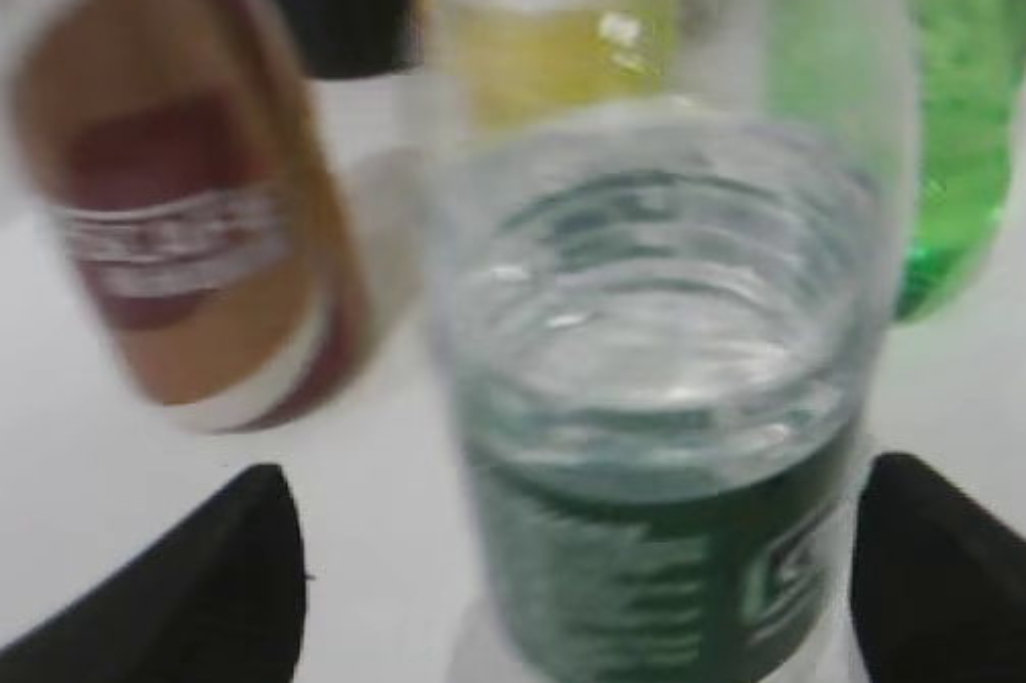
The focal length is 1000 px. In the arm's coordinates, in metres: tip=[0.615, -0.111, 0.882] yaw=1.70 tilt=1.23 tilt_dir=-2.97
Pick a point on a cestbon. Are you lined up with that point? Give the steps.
Cestbon: pixel (653, 431)
Going straight down, the gripper lands at: (582, 541)
Gap right in the picture ≈ 0.010 m
Gap up in the picture ≈ -0.001 m
Picture right, in the arm's axes = (cos(yaw), sin(yaw)) = (cos(1.70), sin(1.70)) = (-0.129, 0.992)
Picture up, in the arm's axes = (-sin(yaw), cos(yaw)) = (-0.992, -0.129)
Move = gap right × picture right + gap up × picture up = 0.010 × (-0.129, 0.992) + (-0.001) × (-0.992, -0.129) = (0.000, 0.010) m
Target = tip + move = (0.615, -0.111) + (0.000, 0.010) = (0.615, -0.101) m
Length of the move = √(0.000² + 0.010²) = 0.010 m
Lined up (within 0.02 m)? 0.010 < 0.02, so yes
